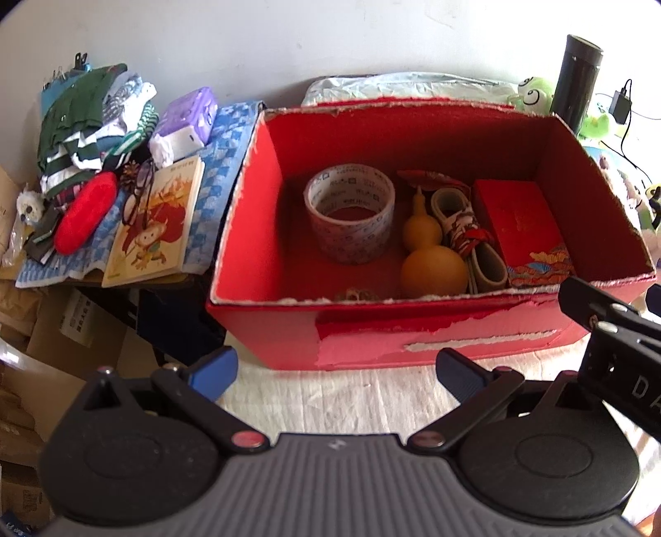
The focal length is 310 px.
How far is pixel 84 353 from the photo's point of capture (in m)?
0.862

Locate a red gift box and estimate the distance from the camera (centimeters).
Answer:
(522, 231), 25.2 centimeters

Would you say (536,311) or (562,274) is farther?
(562,274)

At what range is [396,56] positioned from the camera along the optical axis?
503 millimetres

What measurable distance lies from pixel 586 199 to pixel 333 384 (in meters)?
0.276

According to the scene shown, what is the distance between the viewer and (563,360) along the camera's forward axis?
225mm

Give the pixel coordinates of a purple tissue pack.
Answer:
[190, 115]

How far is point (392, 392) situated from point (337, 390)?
0.147 feet

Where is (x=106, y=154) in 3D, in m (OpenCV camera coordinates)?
(-0.451, -0.231, 0.431)

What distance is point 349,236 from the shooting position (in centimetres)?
25.8

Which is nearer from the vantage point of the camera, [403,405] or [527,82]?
[403,405]

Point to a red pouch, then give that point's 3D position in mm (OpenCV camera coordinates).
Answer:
(84, 217), at (-406, -90, 356)

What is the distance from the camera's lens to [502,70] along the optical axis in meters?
0.482

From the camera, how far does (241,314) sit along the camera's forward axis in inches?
5.86

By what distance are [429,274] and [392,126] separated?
0.136 meters

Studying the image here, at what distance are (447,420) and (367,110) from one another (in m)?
0.245

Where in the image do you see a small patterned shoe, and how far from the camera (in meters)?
(467,235), 0.247 meters

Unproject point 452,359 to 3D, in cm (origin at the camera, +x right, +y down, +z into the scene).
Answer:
(4.5, 3.5, 11.6)

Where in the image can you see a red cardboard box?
(372, 335)

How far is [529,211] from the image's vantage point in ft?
0.865

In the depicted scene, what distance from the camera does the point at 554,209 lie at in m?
0.255

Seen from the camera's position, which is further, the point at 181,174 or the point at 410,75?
the point at 410,75

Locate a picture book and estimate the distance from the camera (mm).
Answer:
(154, 227), 360 mm
